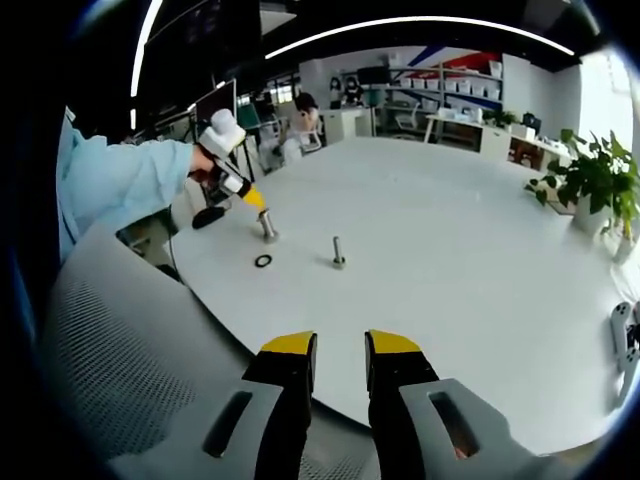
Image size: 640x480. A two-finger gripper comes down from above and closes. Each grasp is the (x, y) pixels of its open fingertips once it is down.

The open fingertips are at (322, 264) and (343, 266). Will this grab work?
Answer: No

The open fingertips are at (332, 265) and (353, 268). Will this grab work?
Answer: No

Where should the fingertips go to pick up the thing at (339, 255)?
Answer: [[328, 252], [348, 255]]

